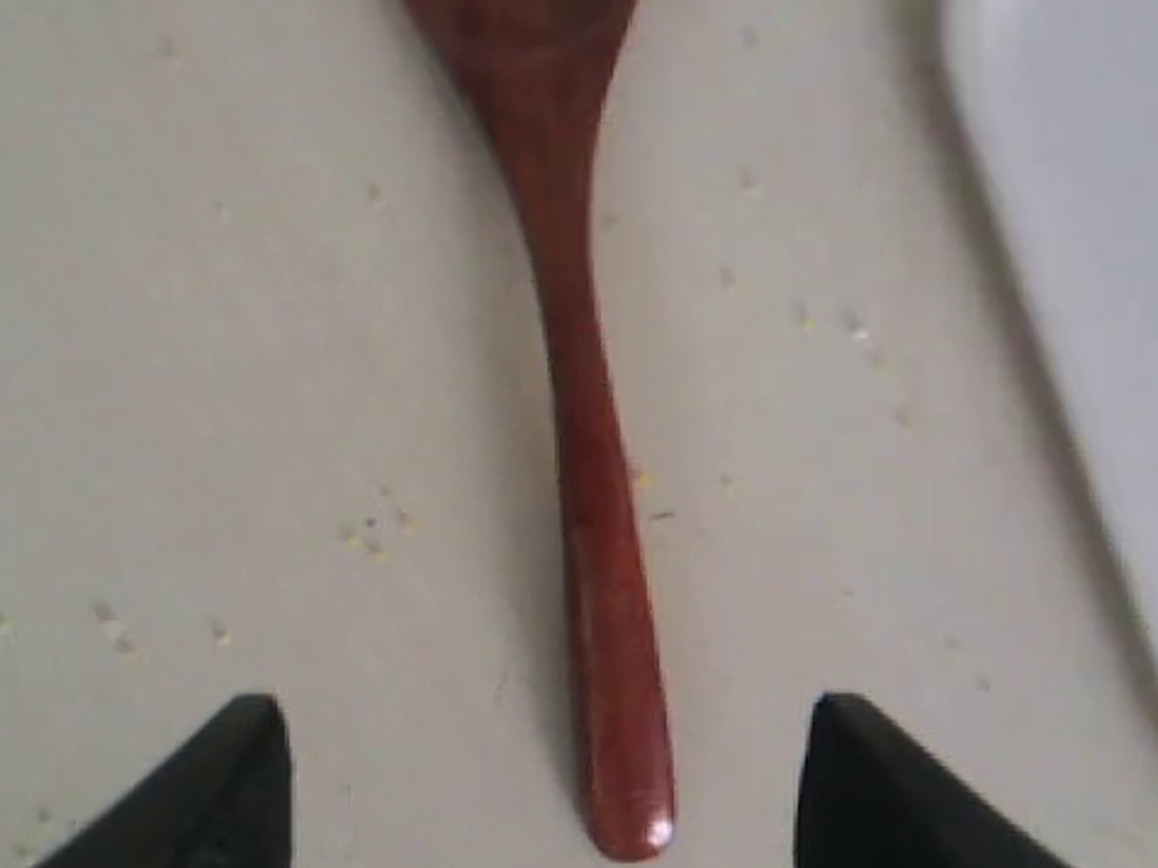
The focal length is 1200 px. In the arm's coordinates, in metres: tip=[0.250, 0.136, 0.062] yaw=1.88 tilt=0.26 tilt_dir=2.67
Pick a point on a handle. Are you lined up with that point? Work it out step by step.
Handle: pixel (619, 689)
Where the gripper would land: (461, 584)
Error right in the image ≈ 0.023 m
Error up in the image ≈ -0.016 m
Image right, in the arm's axes = (cos(yaw), sin(yaw)) = (cos(1.88), sin(1.88)) = (-0.304, 0.953)
Image up, in the arm's axes = (-sin(yaw), cos(yaw)) = (-0.953, -0.304)
Move = error right * image right + error up * image up = 0.023 * (-0.304, 0.953) + (-0.016) * (-0.953, -0.304) = (0.008, 0.027) m
New position = tip + move = (0.250, 0.136) + (0.008, 0.027) = (0.258, 0.163) m
Distance to move = sqrt(0.008^2 + 0.027^2) = 0.028 m
Lined up (within 0.02 m)? 0.028 >= 0.02, so no
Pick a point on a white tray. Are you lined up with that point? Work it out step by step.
White tray: pixel (1149, 74)
Where the gripper would land: (461, 584)
Error right in the image ≈ 0.112 m
Error up in the image ≈ 0.083 m
Image right, in the arm's axes = (cos(yaw), sin(yaw)) = (cos(1.88), sin(1.88)) = (-0.304, 0.953)
Image up, in the arm's axes = (-sin(yaw), cos(yaw)) = (-0.953, -0.304)
Move = error right * image right + error up * image up = 0.112 * (-0.304, 0.953) + 0.083 * (-0.953, -0.304) = (-0.113, 0.082) m
New position = tip + move = (0.250, 0.136) + (-0.113, 0.082) = (0.137, 0.218) m
Distance to move = sqrt((-0.113)^2 + 0.082^2) = 0.140 m
Lined up (within 0.02 m)? 0.140 >= 0.02, so no
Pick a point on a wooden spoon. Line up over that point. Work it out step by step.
Wooden spoon: pixel (521, 8)
Where the gripper would land: (461, 584)
Error right in the image ≈ 0.006 m
Error up in the image ≈ 0.085 m
Image right, in the arm's axes = (cos(yaw), sin(yaw)) = (cos(1.88), sin(1.88)) = (-0.304, 0.953)
Image up, in the arm's axes = (-sin(yaw), cos(yaw)) = (-0.953, -0.304)
Move = error right * image right + error up * image up = 0.006 * (-0.304, 0.953) + 0.085 * (-0.953, -0.304) = (-0.083, -0.020) m
New position = tip + move = (0.250, 0.136) + (-0.083, -0.020) = (0.167, 0.116) m
Distance to move = sqrt((-0.083)^2 + (-0.020)^2) = 0.085 m
Lined up already (within 0.02 m)? 0.085 >= 0.02, so no
